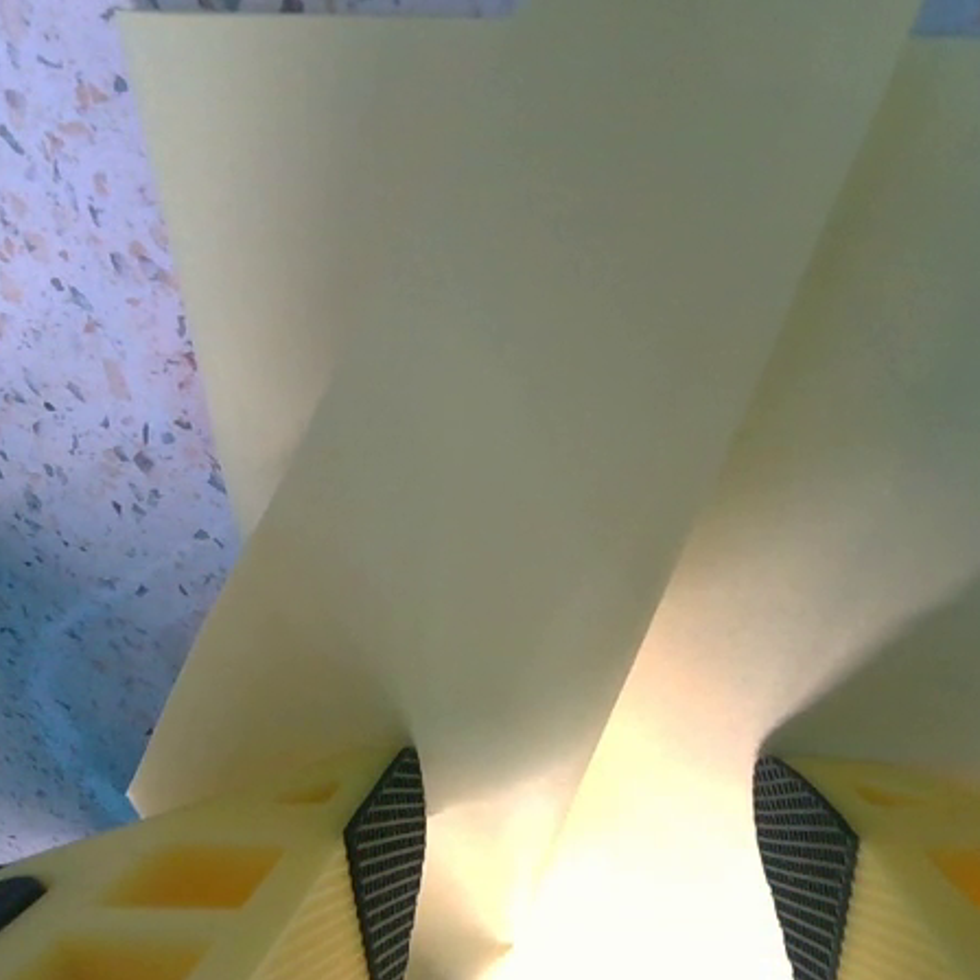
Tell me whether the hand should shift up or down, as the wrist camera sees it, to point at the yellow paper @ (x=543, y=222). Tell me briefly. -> Up, in the image.
